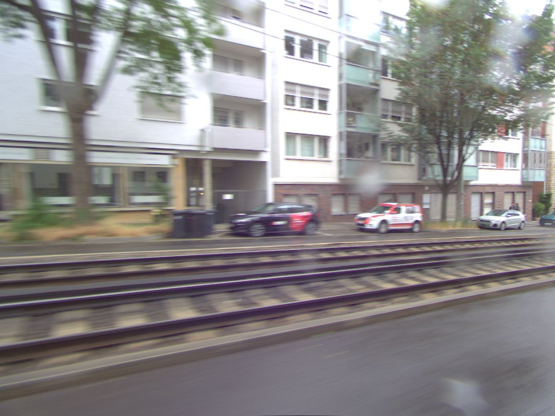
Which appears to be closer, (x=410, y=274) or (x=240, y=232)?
(x=410, y=274)

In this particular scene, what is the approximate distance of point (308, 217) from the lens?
15907 mm

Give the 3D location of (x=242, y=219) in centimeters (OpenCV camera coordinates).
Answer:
(-144, 46, 1439)

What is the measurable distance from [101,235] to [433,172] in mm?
18885

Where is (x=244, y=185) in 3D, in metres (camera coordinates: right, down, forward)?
(-2.10, -1.37, 22.14)

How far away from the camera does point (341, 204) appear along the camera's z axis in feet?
73.7

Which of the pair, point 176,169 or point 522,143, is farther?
point 522,143

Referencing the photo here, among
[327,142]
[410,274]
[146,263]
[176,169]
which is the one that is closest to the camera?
[410,274]

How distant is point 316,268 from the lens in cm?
738

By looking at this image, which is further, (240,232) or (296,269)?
(240,232)

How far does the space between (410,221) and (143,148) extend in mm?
14462

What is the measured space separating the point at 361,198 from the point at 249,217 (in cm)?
1108

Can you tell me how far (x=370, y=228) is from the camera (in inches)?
722

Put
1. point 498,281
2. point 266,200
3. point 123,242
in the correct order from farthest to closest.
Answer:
point 266,200 > point 123,242 > point 498,281

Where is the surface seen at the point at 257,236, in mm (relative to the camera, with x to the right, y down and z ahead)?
(-821, 1152, 14410)

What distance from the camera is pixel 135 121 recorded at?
644 inches

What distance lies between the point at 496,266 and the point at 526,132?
3021 centimetres

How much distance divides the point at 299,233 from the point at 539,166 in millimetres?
33471

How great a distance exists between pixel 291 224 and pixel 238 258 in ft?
22.1

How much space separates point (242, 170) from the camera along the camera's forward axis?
22.3 m

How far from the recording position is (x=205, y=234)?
14.0 metres

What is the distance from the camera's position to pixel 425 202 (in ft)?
85.1

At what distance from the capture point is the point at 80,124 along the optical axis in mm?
11749
